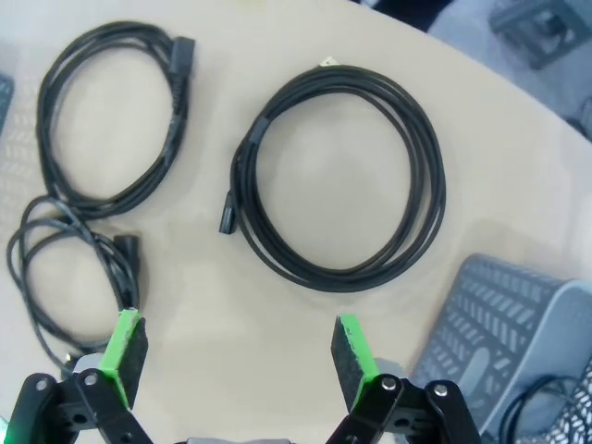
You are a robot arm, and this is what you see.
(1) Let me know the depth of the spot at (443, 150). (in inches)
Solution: The depth is 10.3 inches.
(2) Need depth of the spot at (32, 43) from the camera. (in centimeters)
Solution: It's roughly 23.1 centimeters from the lens.
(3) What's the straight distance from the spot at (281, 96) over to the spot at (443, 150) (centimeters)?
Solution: It comes to 14.1 centimeters.
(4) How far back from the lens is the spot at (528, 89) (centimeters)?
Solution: Its depth is about 105.2 centimeters.
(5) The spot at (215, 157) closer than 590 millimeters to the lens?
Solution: Yes
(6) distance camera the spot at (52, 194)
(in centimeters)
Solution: Somewhere near 23.8 centimeters.
